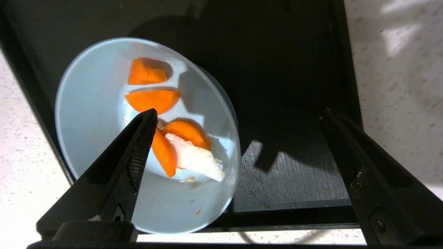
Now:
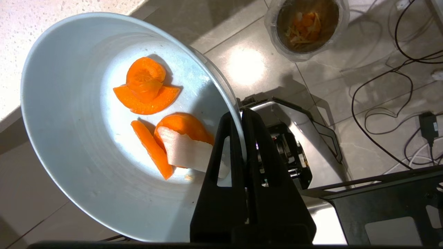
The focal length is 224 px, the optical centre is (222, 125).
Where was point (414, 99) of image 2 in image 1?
out of view
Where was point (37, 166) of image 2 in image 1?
out of view
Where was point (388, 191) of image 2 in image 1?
out of view
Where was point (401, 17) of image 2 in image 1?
out of view
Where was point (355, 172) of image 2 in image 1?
out of view
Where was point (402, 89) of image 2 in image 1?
out of view
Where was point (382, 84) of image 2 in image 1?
out of view
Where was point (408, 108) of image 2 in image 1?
out of view
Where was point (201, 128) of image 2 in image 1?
moved
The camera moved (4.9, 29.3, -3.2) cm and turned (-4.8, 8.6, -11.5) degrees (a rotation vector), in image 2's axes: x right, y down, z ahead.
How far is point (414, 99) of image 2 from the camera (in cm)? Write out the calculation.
Match in image 1: out of view, so can't triangulate
Estimated depth ≈ 99.5 cm
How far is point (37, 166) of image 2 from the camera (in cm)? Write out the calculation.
Match in image 1: out of view, so can't triangulate
Estimated depth ≈ 79.1 cm
